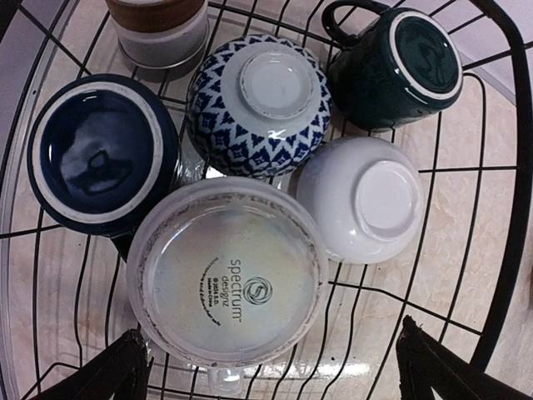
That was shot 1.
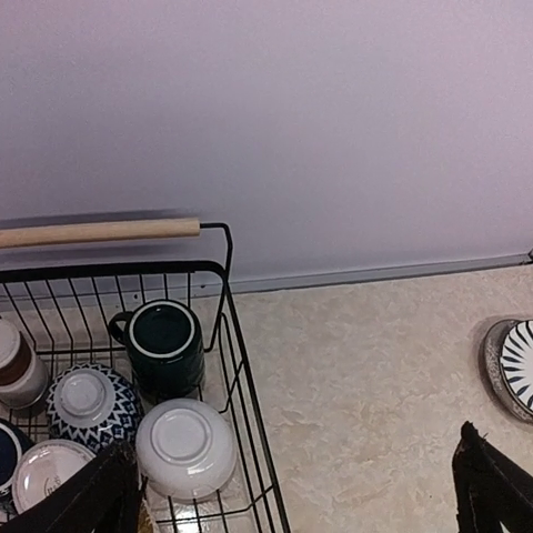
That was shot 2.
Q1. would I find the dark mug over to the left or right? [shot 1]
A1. right

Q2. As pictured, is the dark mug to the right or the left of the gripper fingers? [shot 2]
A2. left

